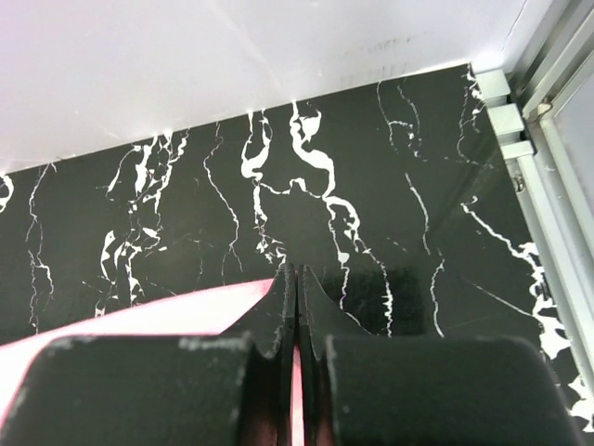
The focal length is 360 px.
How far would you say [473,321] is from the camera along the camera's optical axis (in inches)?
8.01

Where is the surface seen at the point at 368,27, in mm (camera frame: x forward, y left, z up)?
(209, -39, 116)

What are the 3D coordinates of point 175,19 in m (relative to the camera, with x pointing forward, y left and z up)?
(0.186, 0.065, 0.107)

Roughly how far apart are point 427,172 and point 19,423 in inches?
9.19

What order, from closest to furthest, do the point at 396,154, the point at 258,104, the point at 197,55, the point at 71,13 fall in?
the point at 71,13 < the point at 197,55 < the point at 396,154 < the point at 258,104

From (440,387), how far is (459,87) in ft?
0.843

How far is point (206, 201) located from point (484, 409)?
9.54 inches

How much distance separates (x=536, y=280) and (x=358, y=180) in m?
0.118

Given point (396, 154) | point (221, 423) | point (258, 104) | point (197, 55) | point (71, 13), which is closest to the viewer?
point (221, 423)

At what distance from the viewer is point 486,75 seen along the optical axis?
0.857 ft

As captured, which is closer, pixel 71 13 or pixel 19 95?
pixel 71 13

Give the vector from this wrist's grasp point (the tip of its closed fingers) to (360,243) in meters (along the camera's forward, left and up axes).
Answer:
(0.078, -0.039, 0.009)

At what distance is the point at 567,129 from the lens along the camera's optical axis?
10.45 inches

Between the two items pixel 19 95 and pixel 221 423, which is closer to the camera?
pixel 221 423

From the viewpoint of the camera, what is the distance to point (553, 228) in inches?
8.88

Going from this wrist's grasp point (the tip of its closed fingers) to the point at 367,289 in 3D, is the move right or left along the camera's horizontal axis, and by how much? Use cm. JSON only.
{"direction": "right", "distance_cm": 4.2}

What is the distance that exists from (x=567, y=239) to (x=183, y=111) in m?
0.283

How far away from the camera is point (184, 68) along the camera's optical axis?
0.219 m

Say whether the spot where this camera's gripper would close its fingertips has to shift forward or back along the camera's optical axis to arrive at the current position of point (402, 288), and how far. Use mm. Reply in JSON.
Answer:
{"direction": "forward", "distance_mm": 67}

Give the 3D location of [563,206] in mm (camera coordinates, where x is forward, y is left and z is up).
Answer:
(257, -188, 14)

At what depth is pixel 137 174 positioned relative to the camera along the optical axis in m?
0.273

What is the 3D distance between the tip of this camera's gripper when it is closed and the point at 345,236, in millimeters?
88

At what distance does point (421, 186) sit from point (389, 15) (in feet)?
0.332

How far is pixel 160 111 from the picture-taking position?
0.834 feet

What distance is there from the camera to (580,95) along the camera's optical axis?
245 millimetres

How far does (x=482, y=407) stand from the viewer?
31 mm

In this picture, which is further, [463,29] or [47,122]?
[47,122]
